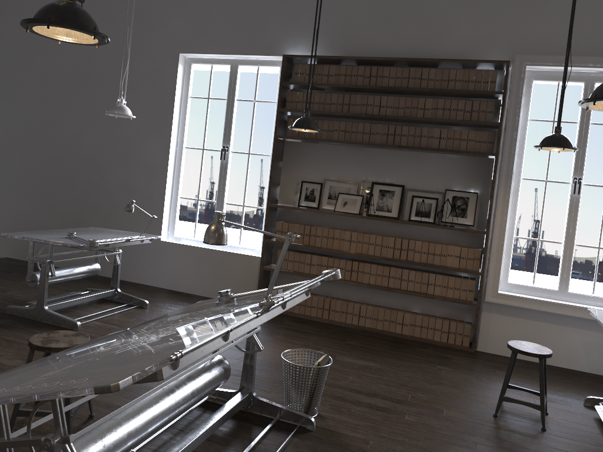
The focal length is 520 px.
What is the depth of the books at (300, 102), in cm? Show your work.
Edges: (301, 91), (299, 110)
True size ≈ 22.7 cm
Apparent size = sqrt((301 - 299)^2 + (110 - 91)^2) = 19 px
Distance = focal length * true size / apparent size = 520 * 22.7 / 19 = 621.3 cm
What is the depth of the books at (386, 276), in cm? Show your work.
Edges: (386, 265), (384, 286)
True size ≈ 23.4 cm
Apparent size = sqrt((386 - 384)^2 + (286 - 265)^2) = 21 px
Distance = focal length * true size / apparent size = 520 * 23.4 / 21 = 579.4 cm
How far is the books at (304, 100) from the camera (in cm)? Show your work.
Edges: (305, 91), (302, 110)
True size ≈ 22.5 cm
Apparent size = sqrt((305 - 302)^2 + (110 - 91)^2) = 19 px
Distance = focal length * true size / apparent size = 520 * 22.5 / 19 = 615.8 cm
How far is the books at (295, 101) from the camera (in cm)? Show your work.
Edges: (295, 91), (293, 110)
True size ≈ 22.2 cm
Apparent size = sqrt((295 - 293)^2 + (110 - 91)^2) = 19 px
Distance = focal length * true size / apparent size = 520 * 22.2 / 19 = 607.6 cm
